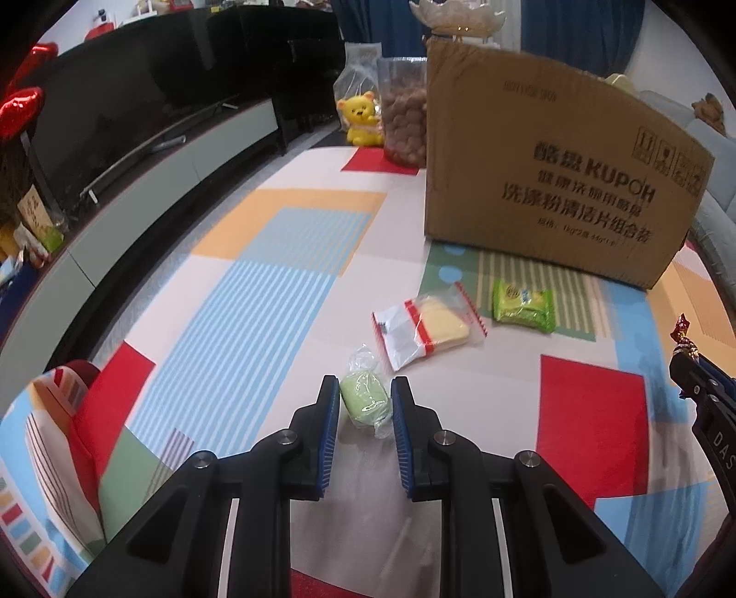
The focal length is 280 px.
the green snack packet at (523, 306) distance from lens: 0.16 meters
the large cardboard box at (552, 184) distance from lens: 0.14 meters
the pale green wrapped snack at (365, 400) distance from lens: 0.12 meters
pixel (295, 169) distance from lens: 0.35 meters
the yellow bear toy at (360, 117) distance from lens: 0.34 meters
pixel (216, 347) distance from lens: 0.17 meters
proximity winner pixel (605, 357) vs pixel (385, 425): Pixel (385, 425)
